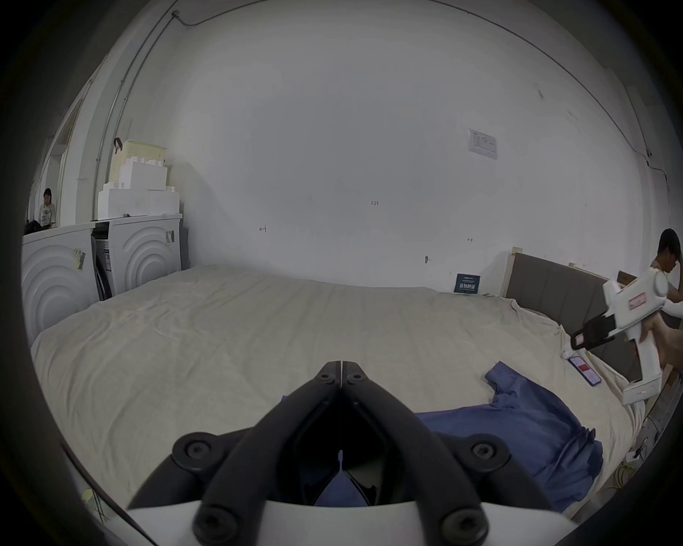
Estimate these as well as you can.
Looking at this photo, is the surface at <291, 333> or the surface at <496, 123> farther from where the picture was taken?
=> the surface at <496, 123>
Which is nearer to us in this shot, the surface at <376, 139> or the surface at <253, 340>?
=> the surface at <253, 340>
Tell me how far into the scene the surface at <210, 177> sits, measured from the camera.
=> around 1.127 metres
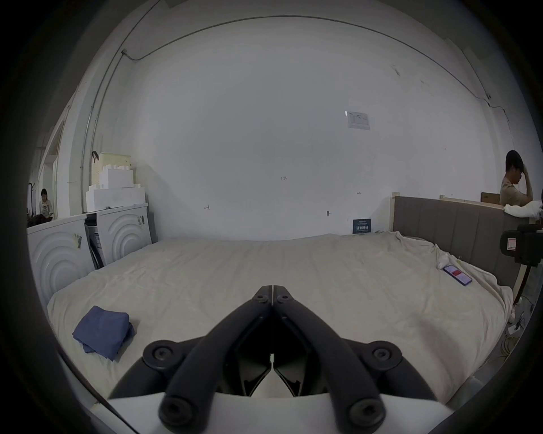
Looking at this photo, is the surface at <155, 212> or the surface at <247, 93> farther from where the picture was taken?
=> the surface at <155, 212>
Tell me how far into the scene the surface at <202, 104> sits, measured from the camera.
=> around 1.122 metres
